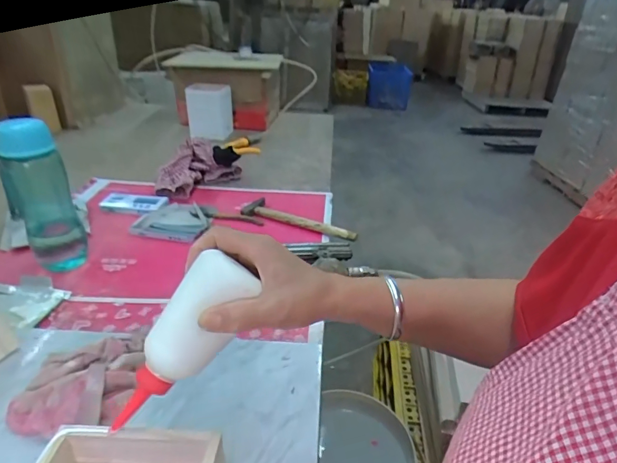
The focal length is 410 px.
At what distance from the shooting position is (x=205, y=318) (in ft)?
1.031

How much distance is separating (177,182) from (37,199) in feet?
0.968

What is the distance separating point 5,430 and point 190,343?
258mm

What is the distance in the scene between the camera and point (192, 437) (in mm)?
328

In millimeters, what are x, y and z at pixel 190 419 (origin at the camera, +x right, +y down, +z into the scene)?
(-120, 191, 427)

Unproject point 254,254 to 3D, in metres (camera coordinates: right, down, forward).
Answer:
(-0.045, 0.020, 0.347)

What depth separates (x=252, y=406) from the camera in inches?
17.66

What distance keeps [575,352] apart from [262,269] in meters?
0.225

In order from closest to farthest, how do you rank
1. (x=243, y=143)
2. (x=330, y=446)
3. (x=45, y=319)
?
(x=45, y=319) < (x=330, y=446) < (x=243, y=143)

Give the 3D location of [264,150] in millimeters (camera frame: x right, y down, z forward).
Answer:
(-128, -242, 1231)

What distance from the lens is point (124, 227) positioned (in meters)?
0.823

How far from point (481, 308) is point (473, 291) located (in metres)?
0.019

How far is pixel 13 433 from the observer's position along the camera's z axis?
1.371 ft

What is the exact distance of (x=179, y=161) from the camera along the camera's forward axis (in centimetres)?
99.5

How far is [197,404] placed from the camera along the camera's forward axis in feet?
1.451

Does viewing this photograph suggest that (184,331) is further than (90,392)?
No

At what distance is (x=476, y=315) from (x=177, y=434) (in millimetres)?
268

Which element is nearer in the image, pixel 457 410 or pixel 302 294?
pixel 302 294

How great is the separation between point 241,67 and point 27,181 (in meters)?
0.879

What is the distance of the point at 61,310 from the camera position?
0.617m

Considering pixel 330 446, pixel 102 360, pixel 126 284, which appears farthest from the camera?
pixel 330 446

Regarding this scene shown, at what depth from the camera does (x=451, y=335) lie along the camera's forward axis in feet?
1.190

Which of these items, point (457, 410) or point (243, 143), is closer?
point (457, 410)
